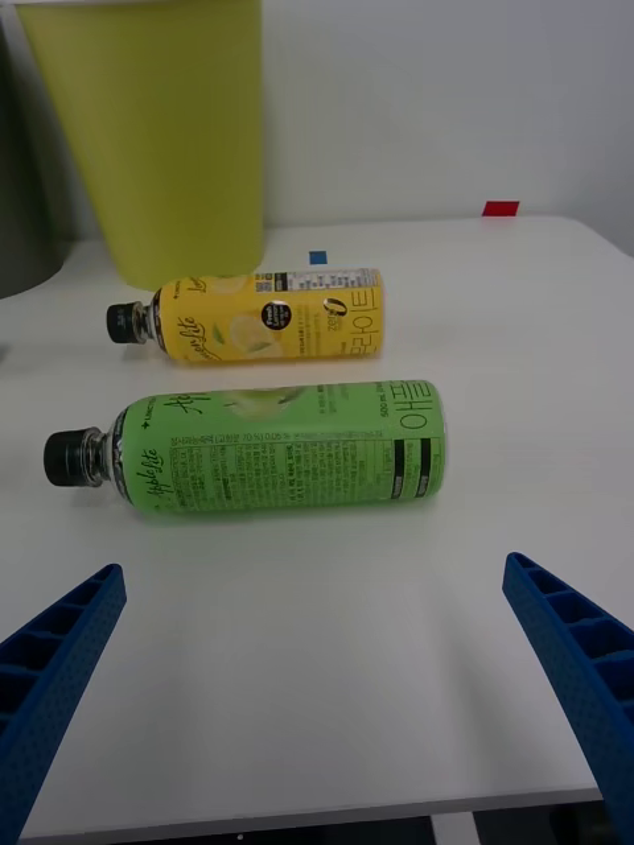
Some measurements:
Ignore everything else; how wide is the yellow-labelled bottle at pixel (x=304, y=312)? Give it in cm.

About 6.0 cm

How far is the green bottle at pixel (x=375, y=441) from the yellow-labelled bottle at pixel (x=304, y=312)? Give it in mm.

About 150 mm

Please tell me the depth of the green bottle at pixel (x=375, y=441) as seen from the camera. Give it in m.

About 0.249 m

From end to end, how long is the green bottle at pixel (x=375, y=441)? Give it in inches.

About 8.0 in

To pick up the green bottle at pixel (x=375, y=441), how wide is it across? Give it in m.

About 0.059 m

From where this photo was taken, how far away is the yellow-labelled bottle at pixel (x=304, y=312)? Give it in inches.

About 14.4 in

